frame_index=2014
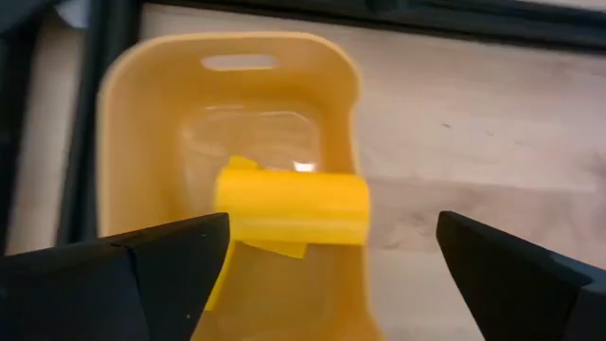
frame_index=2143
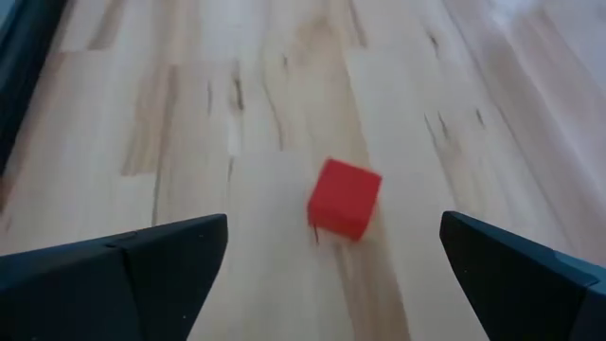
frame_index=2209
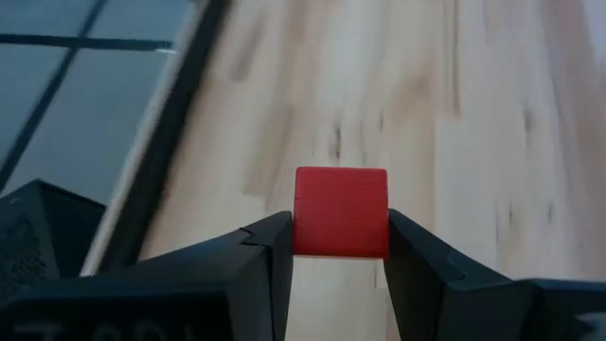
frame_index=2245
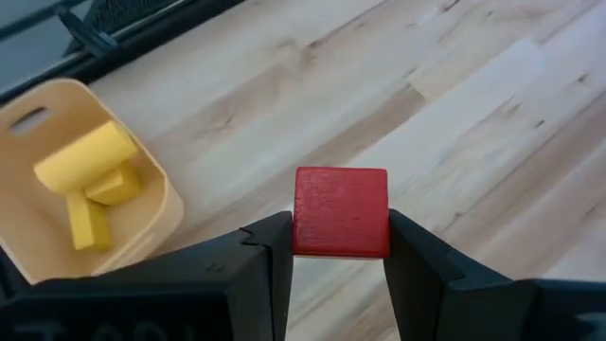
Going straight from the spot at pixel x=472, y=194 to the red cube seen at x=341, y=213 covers 227 mm.
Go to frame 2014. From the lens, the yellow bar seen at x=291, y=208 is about 136 mm away.
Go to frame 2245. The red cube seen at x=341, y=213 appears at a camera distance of 99 mm.
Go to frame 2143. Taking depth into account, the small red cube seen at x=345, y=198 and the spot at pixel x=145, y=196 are 118 mm apart.
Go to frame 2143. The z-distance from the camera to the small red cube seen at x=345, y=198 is 154 mm.
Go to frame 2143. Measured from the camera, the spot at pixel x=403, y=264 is 162 mm away.
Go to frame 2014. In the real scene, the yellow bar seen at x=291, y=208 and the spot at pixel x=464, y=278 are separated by 72 mm, point to point.
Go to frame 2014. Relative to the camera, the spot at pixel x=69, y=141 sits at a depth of 169 mm.
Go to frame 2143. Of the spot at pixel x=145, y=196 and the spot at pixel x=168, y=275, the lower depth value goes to the spot at pixel x=168, y=275.
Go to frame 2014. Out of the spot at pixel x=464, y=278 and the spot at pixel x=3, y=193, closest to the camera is the spot at pixel x=464, y=278.
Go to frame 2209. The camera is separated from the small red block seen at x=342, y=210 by 101 mm.
